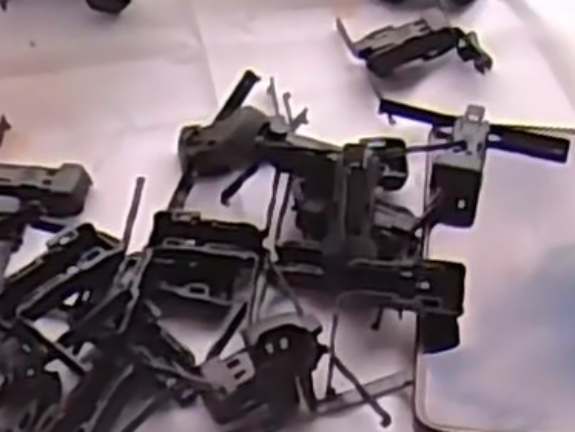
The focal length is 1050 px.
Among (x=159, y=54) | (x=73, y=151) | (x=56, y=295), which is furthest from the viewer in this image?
(x=159, y=54)

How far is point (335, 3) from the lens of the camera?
550mm

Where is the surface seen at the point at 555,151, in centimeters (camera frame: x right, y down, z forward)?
(11.8, -2.8, 46.0)

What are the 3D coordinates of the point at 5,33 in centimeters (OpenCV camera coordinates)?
(-14.2, -9.2, 54.0)

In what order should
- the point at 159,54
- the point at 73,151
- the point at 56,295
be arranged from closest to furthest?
the point at 56,295 → the point at 73,151 → the point at 159,54

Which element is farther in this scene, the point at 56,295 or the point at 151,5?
the point at 151,5

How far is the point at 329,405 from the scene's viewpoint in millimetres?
375

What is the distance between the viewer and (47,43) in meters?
0.53

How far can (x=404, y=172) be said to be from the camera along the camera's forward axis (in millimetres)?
450

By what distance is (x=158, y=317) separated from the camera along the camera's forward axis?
394 mm

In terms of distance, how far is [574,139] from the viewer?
463 millimetres

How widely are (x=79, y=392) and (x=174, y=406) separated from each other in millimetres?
34

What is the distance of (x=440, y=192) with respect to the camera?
16.98 inches

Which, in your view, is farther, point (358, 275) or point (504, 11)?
point (504, 11)

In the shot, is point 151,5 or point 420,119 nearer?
point 420,119

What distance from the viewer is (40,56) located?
526 mm

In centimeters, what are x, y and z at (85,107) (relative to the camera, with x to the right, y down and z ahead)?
(-9.4, -5.1, 49.8)

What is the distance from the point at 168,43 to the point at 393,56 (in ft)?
0.37

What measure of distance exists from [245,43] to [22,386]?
0.731 feet

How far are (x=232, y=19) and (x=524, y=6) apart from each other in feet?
0.49

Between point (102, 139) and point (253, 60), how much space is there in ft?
0.29

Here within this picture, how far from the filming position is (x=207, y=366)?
37.6 centimetres

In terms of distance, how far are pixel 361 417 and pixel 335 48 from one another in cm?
21.9
